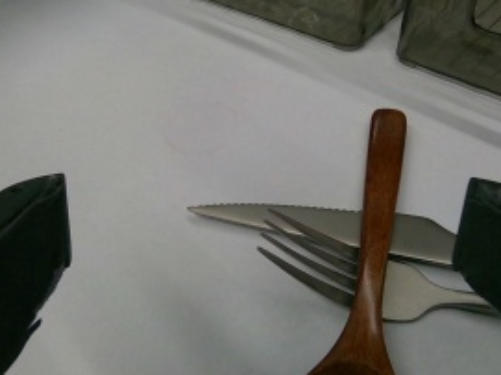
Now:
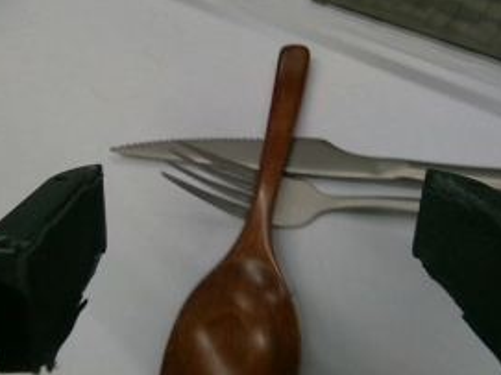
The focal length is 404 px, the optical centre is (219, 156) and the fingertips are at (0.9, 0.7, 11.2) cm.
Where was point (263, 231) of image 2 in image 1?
[372, 326]
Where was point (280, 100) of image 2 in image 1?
[377, 169]
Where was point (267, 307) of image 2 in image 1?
out of view
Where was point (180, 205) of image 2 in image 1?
[266, 281]
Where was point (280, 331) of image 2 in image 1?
out of view
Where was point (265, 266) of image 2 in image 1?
[378, 372]
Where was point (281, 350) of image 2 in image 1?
out of view
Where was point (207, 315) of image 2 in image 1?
out of view
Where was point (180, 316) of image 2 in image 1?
out of view
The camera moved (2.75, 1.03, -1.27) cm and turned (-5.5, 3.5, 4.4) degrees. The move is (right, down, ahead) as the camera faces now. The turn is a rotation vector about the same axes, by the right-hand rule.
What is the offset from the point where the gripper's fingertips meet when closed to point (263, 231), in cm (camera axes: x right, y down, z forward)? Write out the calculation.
Same point in image 1: (372, 326)
Lens distortion: small
Without the rotation = (372, 326) rotated by (5.5, -3.5, -4.4) degrees = (350, 268)
Parallax in x = 350 − 263 = 87 px
Pixels from centre = 350 − 219 = 131 px
Depth = (focal length × move right − pixels from centre × move ahead) ÷ parallax = (404 × 2.75 − 131 × (-1.27)) ÷ 87 = (1111 − (-166.37)) ÷ 87 = 1277.37 ÷ 87 = 14.7 cm
Right of the camera = (x − centre x) × depth ÷ focal length = (263 − 219) × 14.7 ÷ 404 = 1.6 cm
Down from the camera = (y − centre y) × depth ÷ focal length = (231 − 156) × 14.7 ÷ 404 = 2.7 cm
From the fingertips = (right, down, depth) − fingertips = (1.6, 2.7, 14.7) − (0.9, 0.7, 11.2) = (0.7, 2.0, 3.5) cm
Would the fingertips close on that exact spot? no
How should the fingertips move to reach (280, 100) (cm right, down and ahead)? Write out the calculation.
Same point in image 1: (377, 169)
Lens distortion: small
Without the rotation = (377, 169) rotated by (5.5, -3.5, -4.4) degrees = (349, 119)
Parallax in x = 349 − 280 = 69 px
Pixels from centre = 349 − 219 = 130 px
Depth = (focal length × move right − pixels from centre × move ahead) ÷ parallax = (404 × 2.75 − 130 × (-1.27)) ÷ 69 = (1111 − (-165.1)) ÷ 69 = 1276.1 ÷ 69 = 18.5 cm
Right of the camera = (x − centre x) × depth ÷ focal length = (280 − 219) × 18.5 ÷ 404 = 2.8 cm
Down from the camera = (y − centre y) × depth ÷ focal length = (100 − 156) × 18.5 ÷ 404 = -2.6 cm
From the fingertips = (right, down, depth) − fingertips = (2.8, -2.6, 18.5) − (0.9, 0.7, 11.2) = (1.9, -3.3, 7.3) cm
Would the fingertips close on that exact spot? no
